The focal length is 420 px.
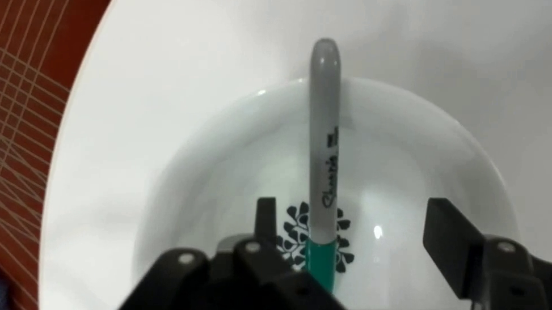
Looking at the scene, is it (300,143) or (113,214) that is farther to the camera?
(113,214)

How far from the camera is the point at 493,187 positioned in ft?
0.508

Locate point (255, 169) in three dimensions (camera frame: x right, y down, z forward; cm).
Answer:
(-1.0, 0.7, 19.4)

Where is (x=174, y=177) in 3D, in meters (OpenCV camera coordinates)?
(-0.037, 0.008, 0.151)

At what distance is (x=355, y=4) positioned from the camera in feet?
0.714

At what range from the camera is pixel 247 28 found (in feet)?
0.707

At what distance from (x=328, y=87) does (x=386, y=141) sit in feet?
0.151

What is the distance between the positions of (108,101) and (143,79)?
0.068ft

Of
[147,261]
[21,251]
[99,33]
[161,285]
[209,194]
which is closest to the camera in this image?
[161,285]

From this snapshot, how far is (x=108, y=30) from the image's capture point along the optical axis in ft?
0.696

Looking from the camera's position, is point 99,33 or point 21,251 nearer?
point 99,33

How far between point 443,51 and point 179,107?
140 mm

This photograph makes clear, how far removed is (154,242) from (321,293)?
0.259 feet

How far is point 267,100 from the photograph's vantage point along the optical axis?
0.153 meters

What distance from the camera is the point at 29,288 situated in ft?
1.536

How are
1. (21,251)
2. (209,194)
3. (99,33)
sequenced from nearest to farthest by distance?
(209,194) → (99,33) → (21,251)

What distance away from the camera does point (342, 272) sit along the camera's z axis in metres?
0.212

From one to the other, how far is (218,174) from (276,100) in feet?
0.135

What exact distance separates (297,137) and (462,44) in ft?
0.348

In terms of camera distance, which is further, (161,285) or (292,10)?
(292,10)

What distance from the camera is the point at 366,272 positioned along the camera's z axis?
0.211m

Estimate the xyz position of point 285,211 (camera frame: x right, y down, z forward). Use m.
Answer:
(0.005, 0.029, 0.210)

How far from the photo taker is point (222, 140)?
0.159 metres
